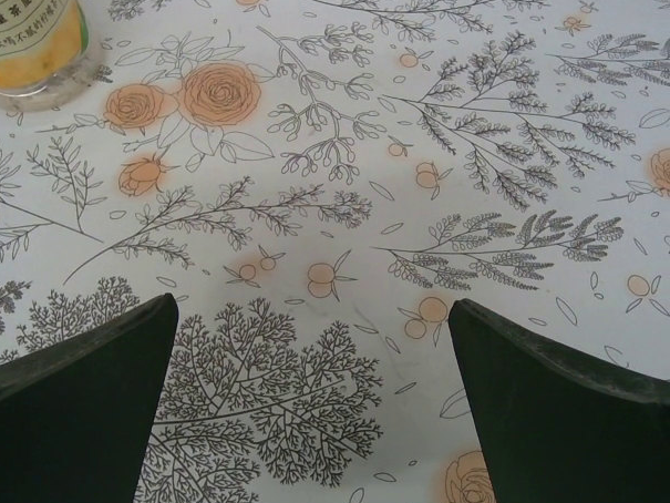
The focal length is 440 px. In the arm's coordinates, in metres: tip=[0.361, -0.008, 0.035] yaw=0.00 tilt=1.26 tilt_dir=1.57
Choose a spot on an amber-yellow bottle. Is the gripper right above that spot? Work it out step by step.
Amber-yellow bottle: pixel (26, 59)
Going straight down, the gripper lands at: (312, 325)
Offset right in the picture ≈ -0.122 m
Offset up in the picture ≈ 0.104 m
Picture right, in the arm's axes = (cos(yaw), sin(yaw)) = (cos(0.00), sin(0.00)) = (1.000, 0.000)
Picture up, in the arm's axes = (-sin(yaw), cos(yaw)) = (0.000, 1.000)
Move = offset right × picture right + offset up × picture up = -0.122 × (1.000, 0.000) + 0.104 × (0.000, 1.000) = (-0.122, 0.104) m
Target = tip + move = (0.361, -0.008) + (-0.122, 0.104) = (0.239, 0.096) m
Distance to move = √((-0.122)² + 0.104²) = 0.160 m
Lined up (within 0.02 m)? 0.160 ≥ 0.02, so no
